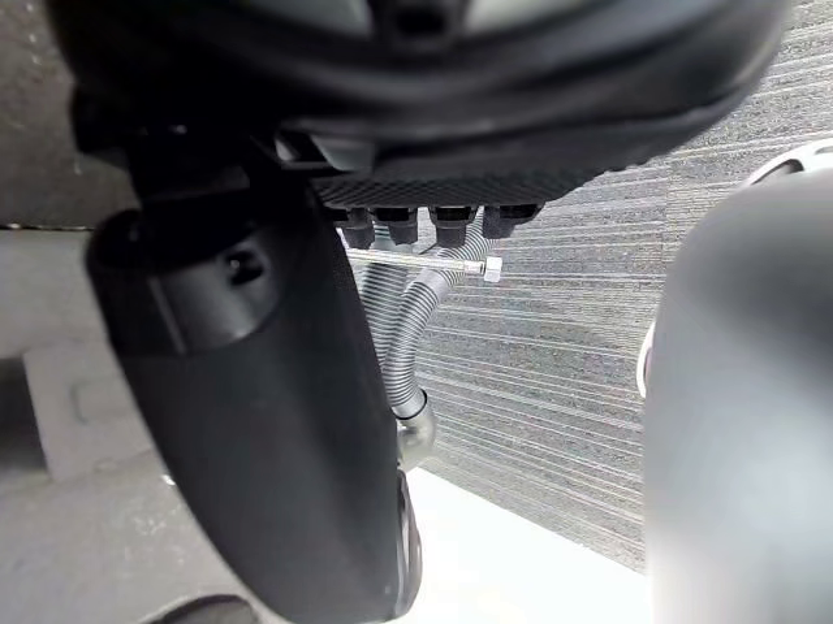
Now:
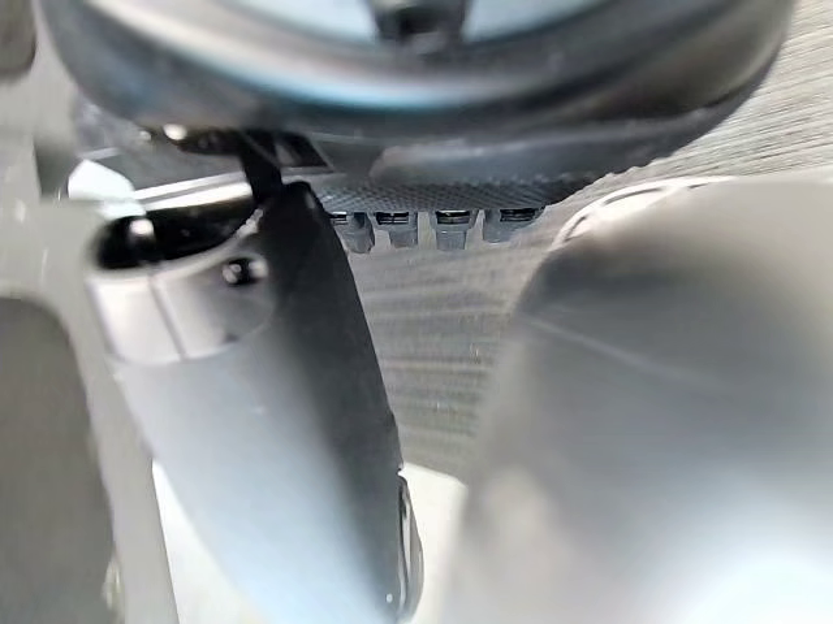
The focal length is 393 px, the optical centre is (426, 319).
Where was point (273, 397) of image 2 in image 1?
moved
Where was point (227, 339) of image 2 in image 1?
moved
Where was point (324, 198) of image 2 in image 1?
on the gripper
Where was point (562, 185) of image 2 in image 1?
on the gripper
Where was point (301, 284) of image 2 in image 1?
on the gripper
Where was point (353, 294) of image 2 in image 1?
on the gripper
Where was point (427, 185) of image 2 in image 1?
on the gripper
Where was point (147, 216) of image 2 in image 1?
on the gripper
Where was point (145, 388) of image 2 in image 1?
moved
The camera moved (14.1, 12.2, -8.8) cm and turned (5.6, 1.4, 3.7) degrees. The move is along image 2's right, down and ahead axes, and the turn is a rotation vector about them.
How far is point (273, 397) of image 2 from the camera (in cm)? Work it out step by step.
Match in image 1: it moved, so can't triangulate
Depth by eye ~ 5.4 cm
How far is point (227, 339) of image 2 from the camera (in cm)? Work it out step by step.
Match in image 1: it moved, so can't triangulate
Depth by eye ~ 4.9 cm
